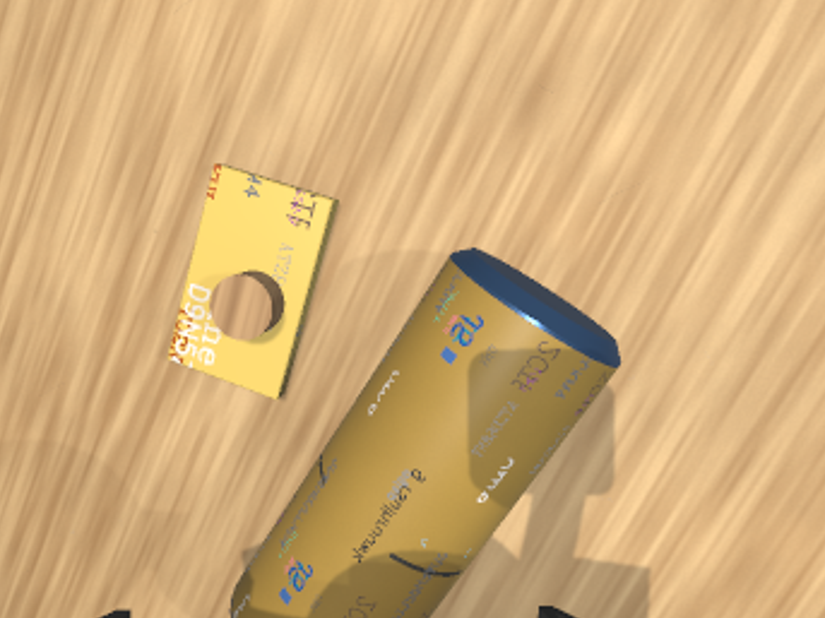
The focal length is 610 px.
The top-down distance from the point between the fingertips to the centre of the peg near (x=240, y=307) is 7.8 centimetres.
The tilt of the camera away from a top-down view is 13°.
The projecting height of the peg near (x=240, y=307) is 1.1 centimetres.
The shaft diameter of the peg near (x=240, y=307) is 2.1 centimetres.
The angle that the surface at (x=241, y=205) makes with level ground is 0°.
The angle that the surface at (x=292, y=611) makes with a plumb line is 69°.
